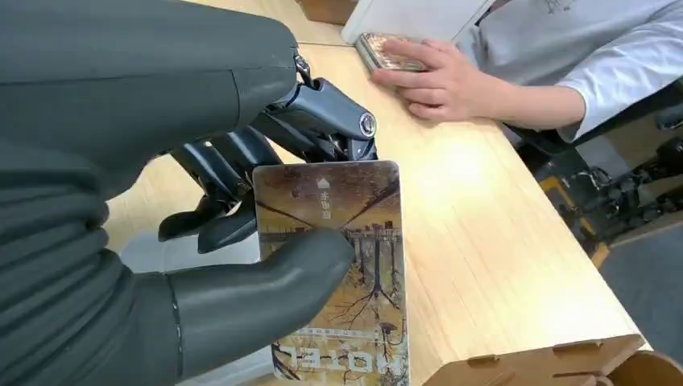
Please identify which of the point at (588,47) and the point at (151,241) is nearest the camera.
When the point at (588,47) and the point at (151,241) are compared by distance to the camera, the closer is the point at (151,241).
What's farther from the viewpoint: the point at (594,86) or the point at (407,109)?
Between the point at (407,109) and the point at (594,86), the one that lies farther from the camera is the point at (594,86).
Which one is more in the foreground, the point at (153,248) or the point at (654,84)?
Depth-wise, of the point at (153,248) and the point at (654,84), the nearer is the point at (153,248).
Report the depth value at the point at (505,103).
The range from the camera to the point at (505,103) is 42.0 centimetres.
